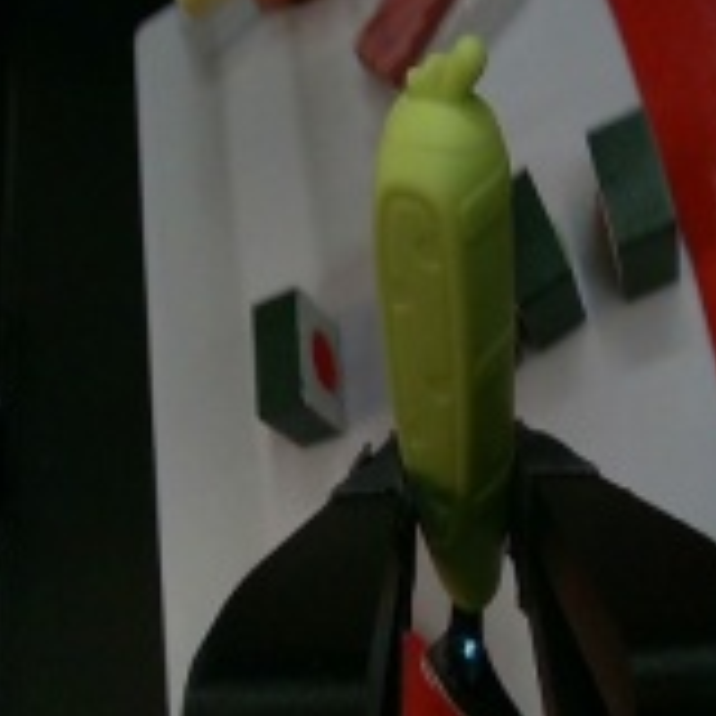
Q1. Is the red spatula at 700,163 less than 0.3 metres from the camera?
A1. yes

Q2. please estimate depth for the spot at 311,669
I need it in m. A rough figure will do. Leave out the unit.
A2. 0.07

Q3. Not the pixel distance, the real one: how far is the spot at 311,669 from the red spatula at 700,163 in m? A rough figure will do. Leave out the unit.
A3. 0.22

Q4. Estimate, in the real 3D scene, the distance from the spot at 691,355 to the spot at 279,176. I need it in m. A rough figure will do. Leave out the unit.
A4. 0.19

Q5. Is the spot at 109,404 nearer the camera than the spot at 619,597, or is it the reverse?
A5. spot at 619,597

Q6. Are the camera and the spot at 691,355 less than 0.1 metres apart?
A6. no

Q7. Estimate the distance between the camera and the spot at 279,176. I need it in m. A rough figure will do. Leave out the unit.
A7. 0.33

